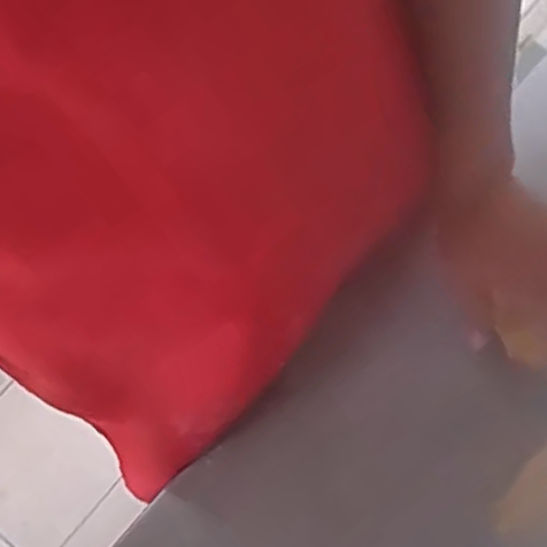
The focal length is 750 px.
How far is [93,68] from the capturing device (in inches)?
9.42

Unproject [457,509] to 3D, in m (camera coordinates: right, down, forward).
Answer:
(0.153, 0.196, 0.596)

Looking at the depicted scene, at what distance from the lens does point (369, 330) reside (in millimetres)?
634

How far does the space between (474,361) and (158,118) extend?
0.421 m

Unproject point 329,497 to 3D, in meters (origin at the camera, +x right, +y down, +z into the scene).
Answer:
(0.047, 0.187, 0.613)

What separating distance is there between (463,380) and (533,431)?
0.071m

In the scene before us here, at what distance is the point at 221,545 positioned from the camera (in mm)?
600

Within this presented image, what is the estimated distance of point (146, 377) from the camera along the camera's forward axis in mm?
491

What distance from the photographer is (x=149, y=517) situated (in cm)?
62.3

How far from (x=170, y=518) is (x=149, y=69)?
455mm

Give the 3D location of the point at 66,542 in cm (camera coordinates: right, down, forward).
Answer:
(-38.4, 50.6, 141.3)

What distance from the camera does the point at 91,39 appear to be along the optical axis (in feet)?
0.752

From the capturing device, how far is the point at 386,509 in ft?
1.991

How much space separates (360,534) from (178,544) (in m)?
0.149

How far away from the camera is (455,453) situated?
608mm

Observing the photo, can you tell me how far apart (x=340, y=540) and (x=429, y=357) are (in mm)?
169

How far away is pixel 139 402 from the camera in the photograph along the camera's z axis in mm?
552
